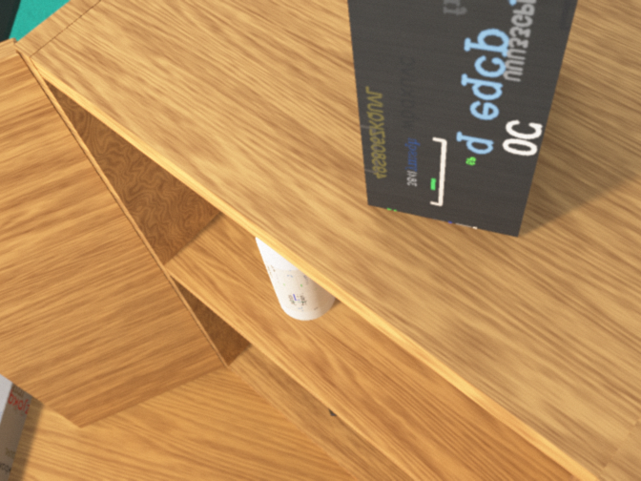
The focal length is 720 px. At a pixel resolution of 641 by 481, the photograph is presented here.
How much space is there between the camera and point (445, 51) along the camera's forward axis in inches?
8.27

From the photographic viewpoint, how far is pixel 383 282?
28.2 centimetres

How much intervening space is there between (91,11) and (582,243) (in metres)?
0.271

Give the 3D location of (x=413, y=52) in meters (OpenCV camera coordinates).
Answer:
(0.027, -0.055, 0.215)

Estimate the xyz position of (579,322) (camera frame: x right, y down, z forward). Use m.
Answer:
(0.094, 0.030, 0.265)

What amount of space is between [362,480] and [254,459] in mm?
114

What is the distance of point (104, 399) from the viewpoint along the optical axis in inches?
28.72

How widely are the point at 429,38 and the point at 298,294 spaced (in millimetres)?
303

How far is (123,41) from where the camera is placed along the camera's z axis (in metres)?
0.364

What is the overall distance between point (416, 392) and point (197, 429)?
335mm

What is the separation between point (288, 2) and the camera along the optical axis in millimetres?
364

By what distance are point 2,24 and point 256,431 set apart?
56.3 centimetres

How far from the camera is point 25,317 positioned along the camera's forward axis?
1.834ft

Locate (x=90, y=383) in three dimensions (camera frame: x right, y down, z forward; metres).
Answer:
(-0.222, 0.137, 0.689)

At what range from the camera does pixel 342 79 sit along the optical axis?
0.335 metres

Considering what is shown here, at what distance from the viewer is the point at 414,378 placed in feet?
1.643

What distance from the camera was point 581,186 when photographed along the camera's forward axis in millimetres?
293

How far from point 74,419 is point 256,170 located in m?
0.527
